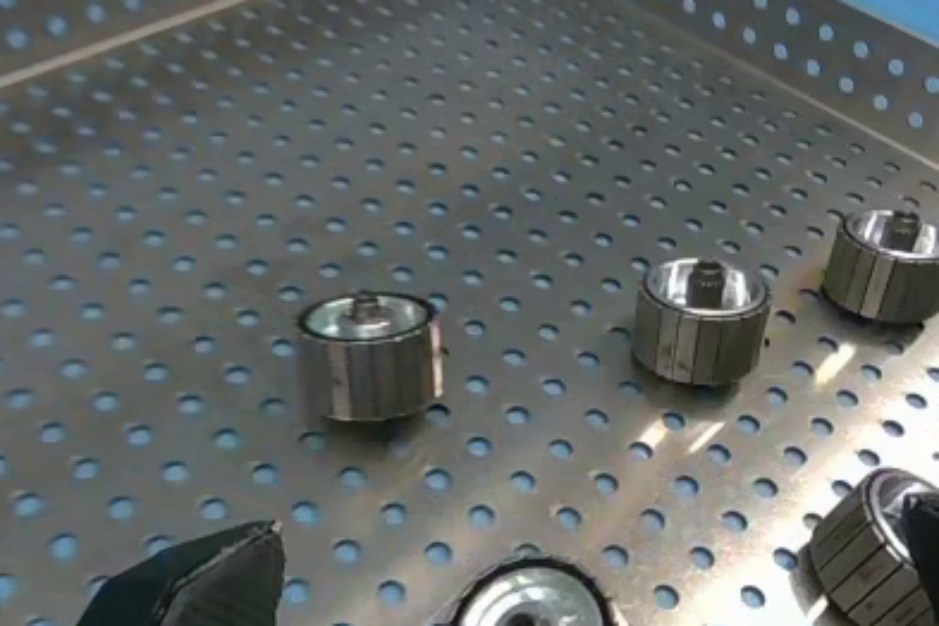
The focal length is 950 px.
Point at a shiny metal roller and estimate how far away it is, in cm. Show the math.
Position in the image: (371, 350)
Endpoints: (299, 356), (440, 356)
Size in the image = 440 − 299 = 141 px
Real size ≈ 3.6 cm
Distance = focal length × real size / size in the image = 950 × 3.6 / 141 = 24.3 cm
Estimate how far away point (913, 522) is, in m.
0.104
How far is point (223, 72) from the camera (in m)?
0.333
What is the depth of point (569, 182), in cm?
32.1
